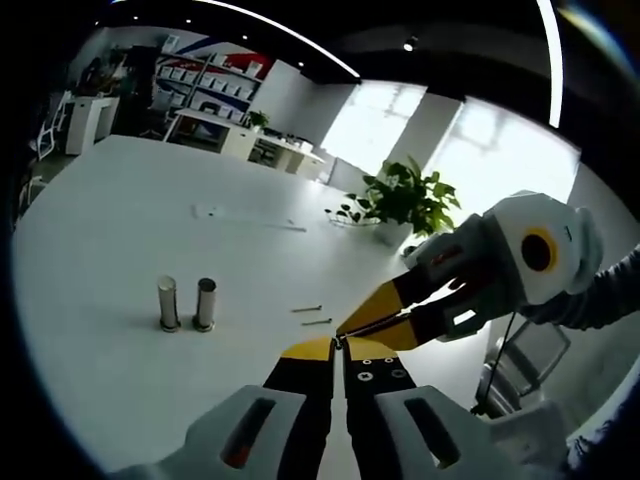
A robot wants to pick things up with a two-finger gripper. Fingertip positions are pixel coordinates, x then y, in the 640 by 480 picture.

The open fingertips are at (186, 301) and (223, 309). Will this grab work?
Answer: Yes

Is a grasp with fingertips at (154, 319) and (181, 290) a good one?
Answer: Yes

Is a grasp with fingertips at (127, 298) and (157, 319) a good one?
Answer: No

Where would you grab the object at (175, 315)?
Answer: [[149, 303], [186, 304]]

